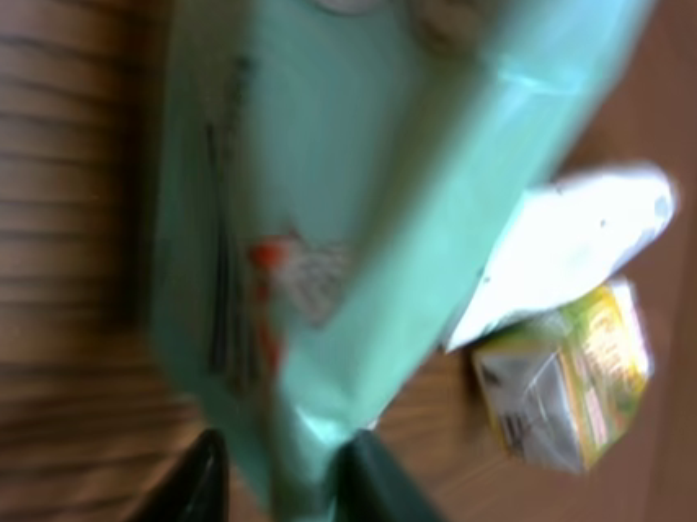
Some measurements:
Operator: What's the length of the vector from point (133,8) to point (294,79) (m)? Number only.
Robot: 0.050
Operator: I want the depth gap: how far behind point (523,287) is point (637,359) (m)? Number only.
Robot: 0.061
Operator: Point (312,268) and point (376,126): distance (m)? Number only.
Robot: 0.028
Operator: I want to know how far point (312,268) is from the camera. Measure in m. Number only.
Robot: 0.092
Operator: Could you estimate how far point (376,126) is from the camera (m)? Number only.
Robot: 0.097
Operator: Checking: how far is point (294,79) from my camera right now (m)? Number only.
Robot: 0.097
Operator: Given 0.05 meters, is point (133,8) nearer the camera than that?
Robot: nope
